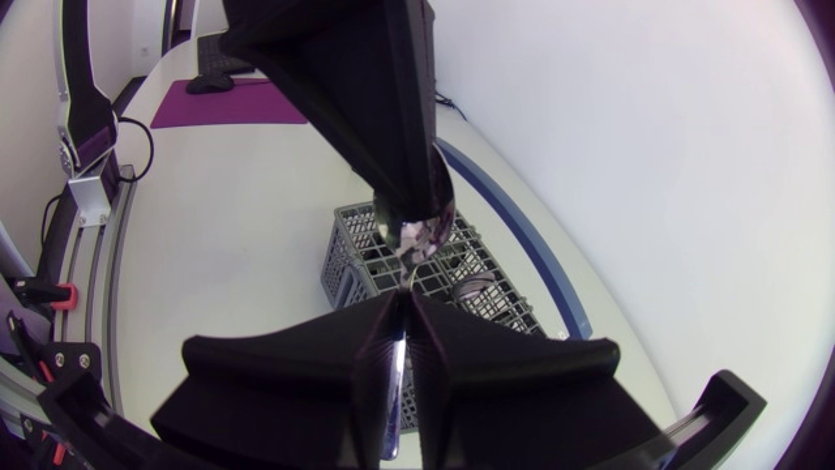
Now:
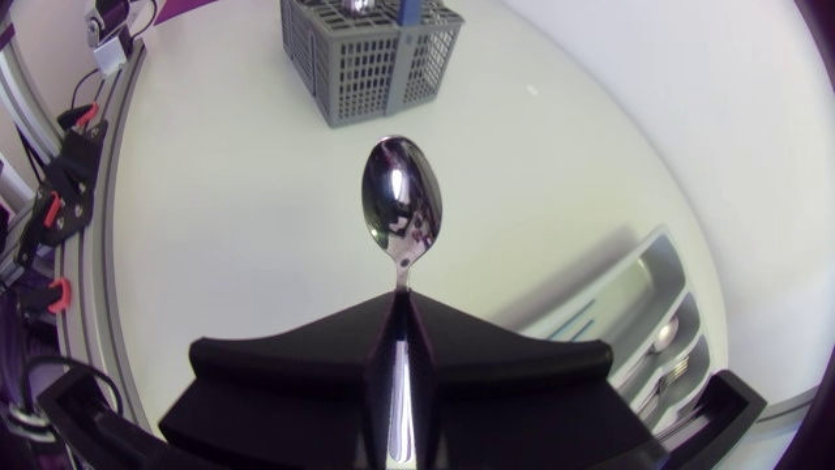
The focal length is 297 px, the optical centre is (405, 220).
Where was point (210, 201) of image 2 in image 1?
out of view
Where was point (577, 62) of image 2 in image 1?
[594, 266]
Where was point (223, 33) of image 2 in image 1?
[237, 207]
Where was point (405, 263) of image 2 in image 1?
moved
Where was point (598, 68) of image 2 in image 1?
[612, 275]
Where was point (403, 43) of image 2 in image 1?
hidden
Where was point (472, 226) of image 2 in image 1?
out of view
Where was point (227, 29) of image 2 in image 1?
[242, 199]
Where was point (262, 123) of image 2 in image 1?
hidden
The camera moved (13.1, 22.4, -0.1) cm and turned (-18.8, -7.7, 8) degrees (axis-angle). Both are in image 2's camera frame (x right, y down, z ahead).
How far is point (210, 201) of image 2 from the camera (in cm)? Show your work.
In image 1: out of view, so can't triangulate
Depth by eye ≈ 24.3 cm
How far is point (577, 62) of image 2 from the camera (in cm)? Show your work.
In image 1: (594, 266)
Lens distortion: too large to triangulate
Depth by eye ≈ 54.3 cm
